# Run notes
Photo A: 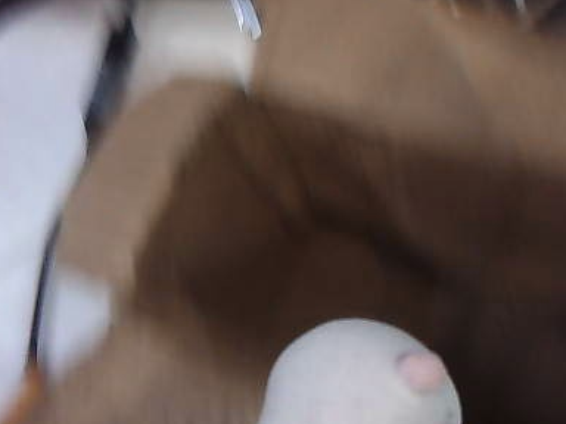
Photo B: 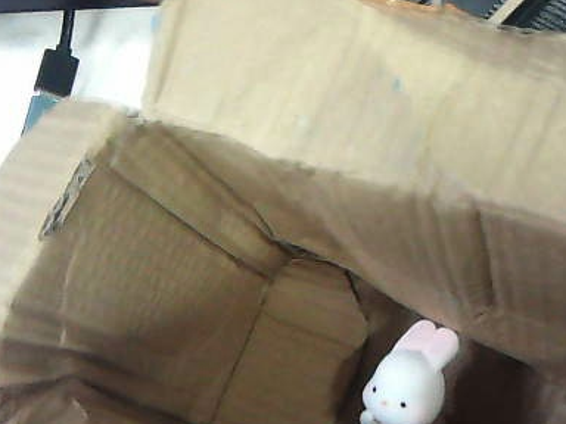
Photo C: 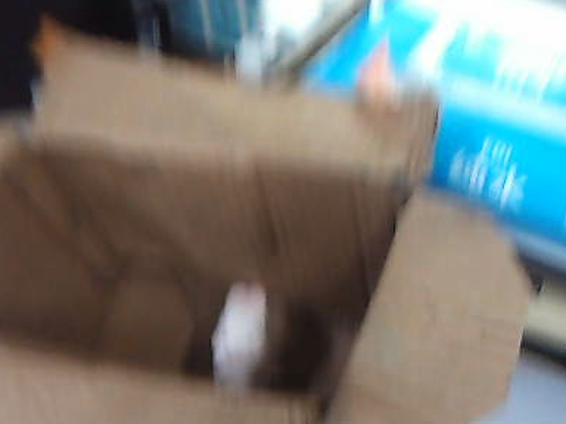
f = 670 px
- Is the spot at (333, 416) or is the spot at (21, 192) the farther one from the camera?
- The spot at (21, 192) is further.
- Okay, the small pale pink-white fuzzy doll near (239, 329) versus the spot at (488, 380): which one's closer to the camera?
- The spot at (488, 380) is nearer the lens.
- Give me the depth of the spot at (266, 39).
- Looks like 53.0 cm.
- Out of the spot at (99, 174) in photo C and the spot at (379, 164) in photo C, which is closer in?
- The spot at (379, 164) in photo C, by the look of it.
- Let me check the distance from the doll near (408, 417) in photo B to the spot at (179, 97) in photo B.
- Straight line: 13.5 cm.
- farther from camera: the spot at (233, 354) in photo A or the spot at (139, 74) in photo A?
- The spot at (139, 74) in photo A is the farther one.
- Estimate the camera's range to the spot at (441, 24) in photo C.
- I'd say 35.8 cm.
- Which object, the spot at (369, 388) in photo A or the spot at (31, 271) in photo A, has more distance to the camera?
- Farther: the spot at (31, 271) in photo A
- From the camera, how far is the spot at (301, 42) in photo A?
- The depth is 25.5 cm.
